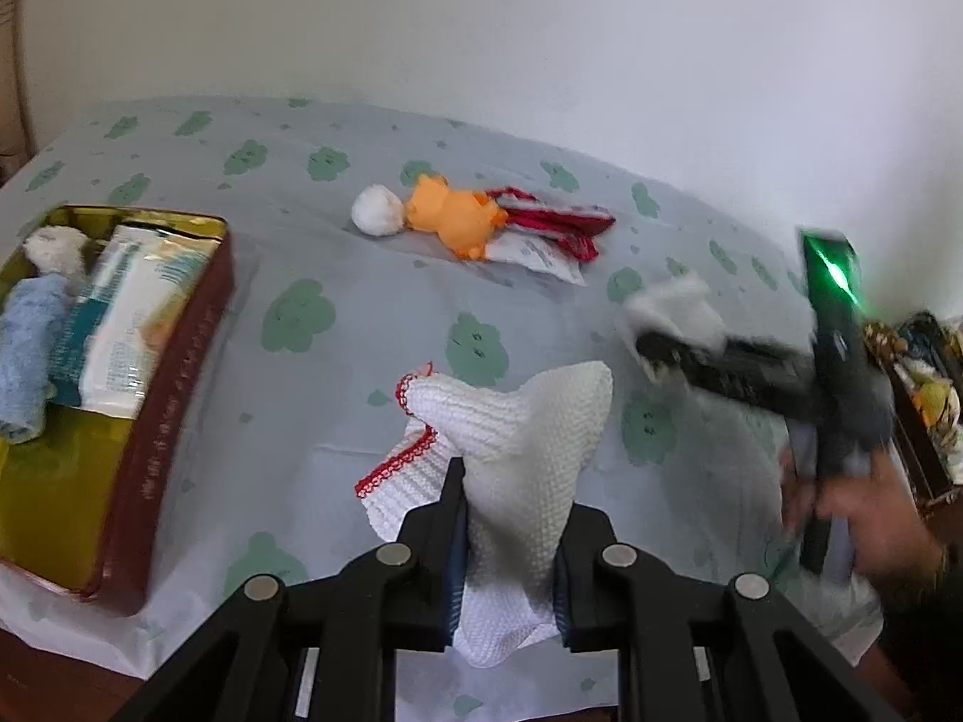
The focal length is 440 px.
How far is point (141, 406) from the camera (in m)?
0.143
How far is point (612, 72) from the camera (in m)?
0.443
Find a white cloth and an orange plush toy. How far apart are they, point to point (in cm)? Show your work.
White cloth: at (525, 445), depth: about 10.7 cm
Orange plush toy: at (462, 217), depth: about 31.6 cm
Gap across the image: about 13.0 cm
Depth gap = 31.6 - 10.7 = 20.9 cm
Straight-line distance = sqrt(gap across the image^2 + depth gap^2) = sqrt(13.0^2 + 20.9^2) = 24.6 cm
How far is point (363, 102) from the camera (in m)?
0.467
